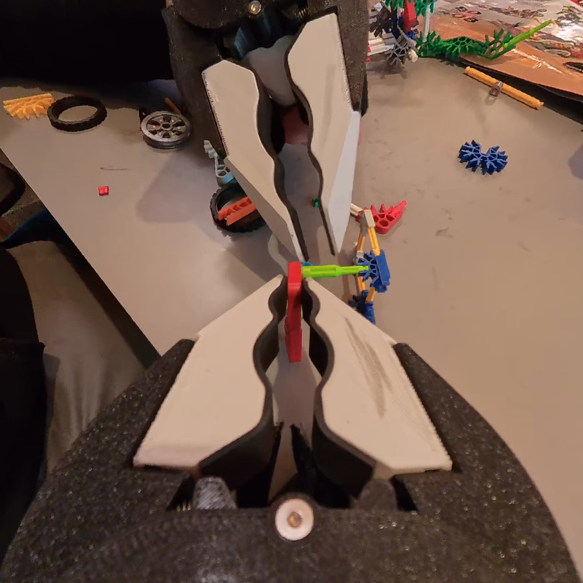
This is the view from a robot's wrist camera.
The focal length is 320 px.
farther object (the spot at x=277, y=398 | the spot at x=416, y=13) = spot at x=416, y=13
the spot at x=237, y=34 distance from lens (centimetres) = 15.9
range to the spot at x=445, y=108 (centimetres) = 31.9
viewer distance to the spot at x=424, y=180 (centimetres) = 26.1
measured distance the spot at x=114, y=370 to the spot at x=277, y=398 (centimetres) = 20.6
